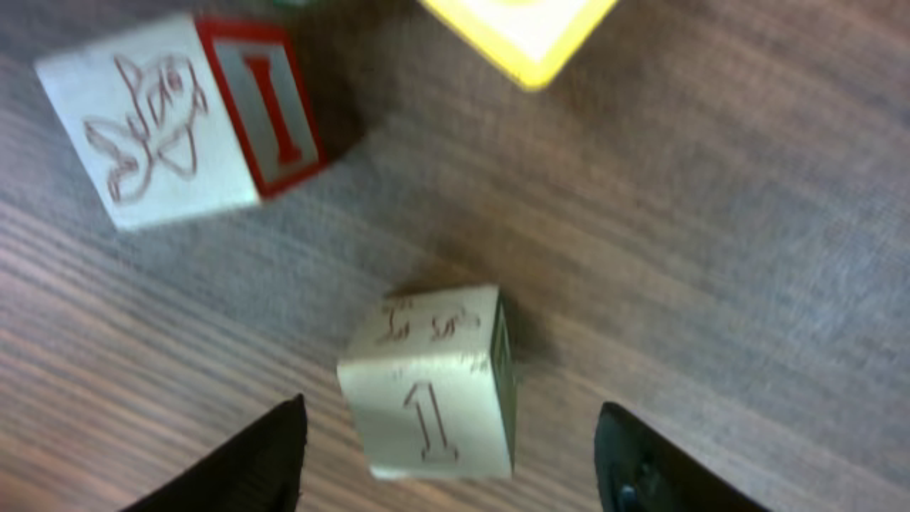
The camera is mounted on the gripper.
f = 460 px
With x set to the numeral cube located at (428, 384)'s center column, would img[:, x:] contain the red-letter cube located at (178, 114)'s center?
Options: yes | no
no
If the arm carries something sideways from the red-letter cube located at (178, 114) to the yellow cube located at (519, 30), which direction does it move across the picture, left or right?
Options: right | left
right
